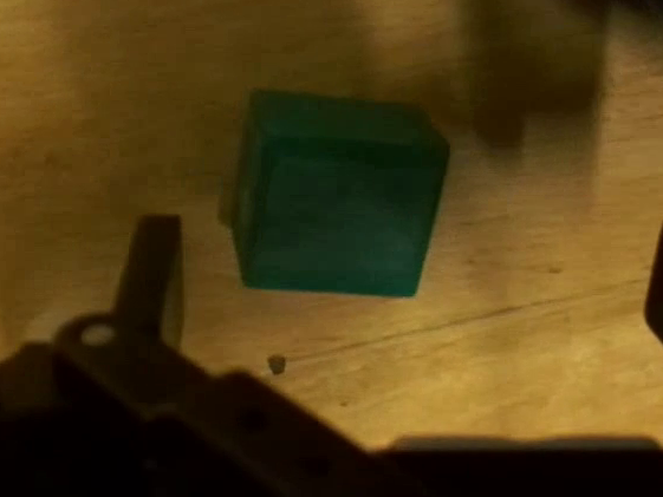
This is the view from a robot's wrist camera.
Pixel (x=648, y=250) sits 23 cm from the camera.
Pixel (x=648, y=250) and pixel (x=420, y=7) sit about 9 cm from each other.
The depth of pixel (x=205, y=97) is 20 cm.
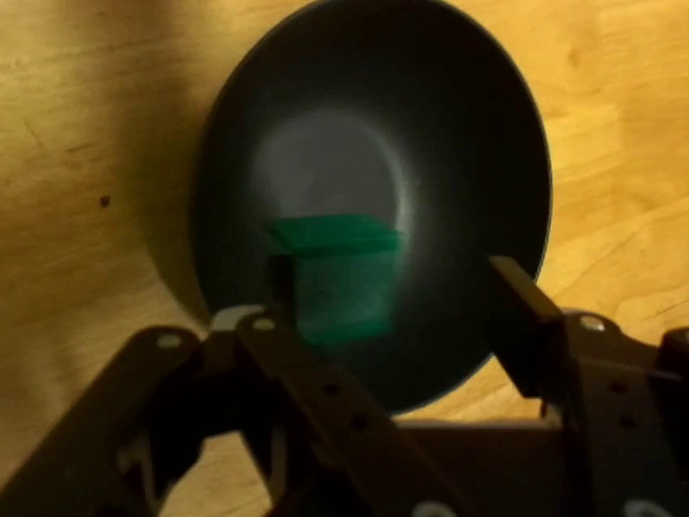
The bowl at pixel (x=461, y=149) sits 32 cm from the camera.
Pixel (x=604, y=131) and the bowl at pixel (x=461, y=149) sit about 16 cm from each other.
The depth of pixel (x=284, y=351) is 11 cm.
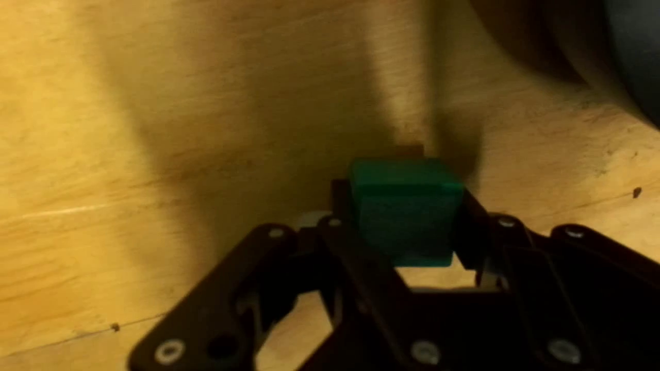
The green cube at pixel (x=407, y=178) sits 15 cm from the camera.
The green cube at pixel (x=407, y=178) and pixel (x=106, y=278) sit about 16 cm from each other.
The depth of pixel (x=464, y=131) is 18 cm.
